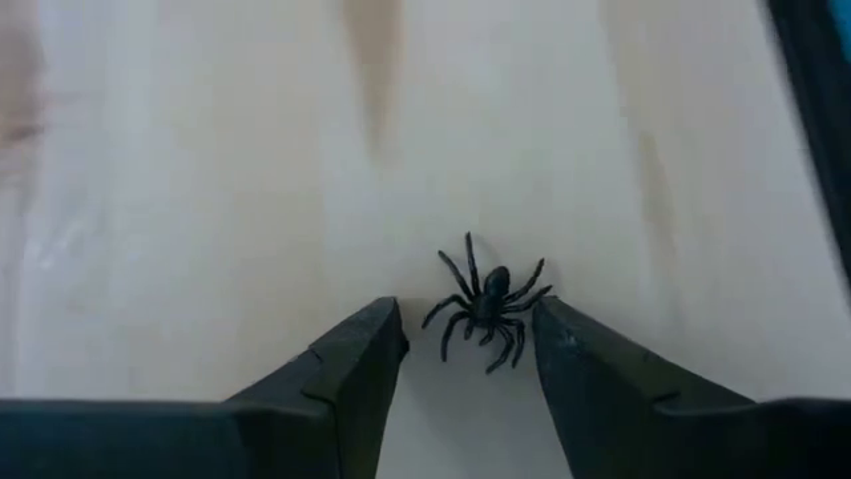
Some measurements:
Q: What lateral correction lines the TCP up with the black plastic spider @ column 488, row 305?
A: Around 3 mm right.
